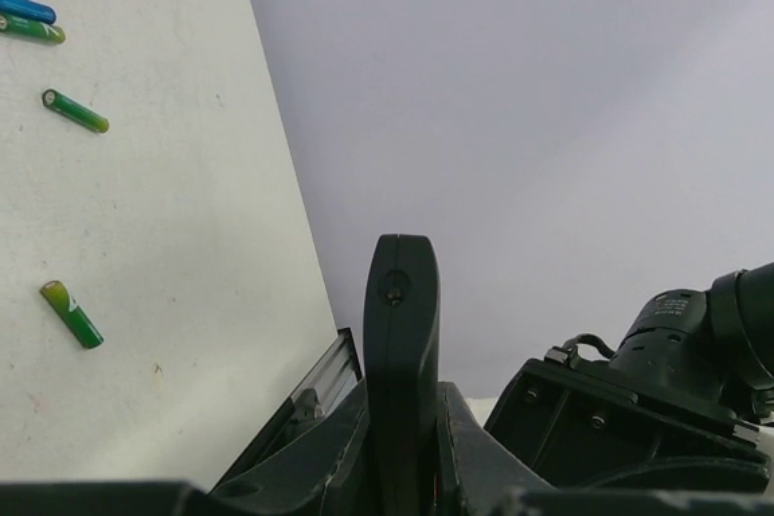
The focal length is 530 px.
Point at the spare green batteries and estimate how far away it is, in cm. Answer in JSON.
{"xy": [69, 312], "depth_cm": 29.5}
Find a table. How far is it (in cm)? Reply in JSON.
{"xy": [202, 269], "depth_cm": 45.6}
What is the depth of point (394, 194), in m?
0.766
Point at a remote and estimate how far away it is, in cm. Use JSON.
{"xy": [401, 309], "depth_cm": 9.1}
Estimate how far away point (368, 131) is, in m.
0.743
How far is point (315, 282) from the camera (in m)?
0.747
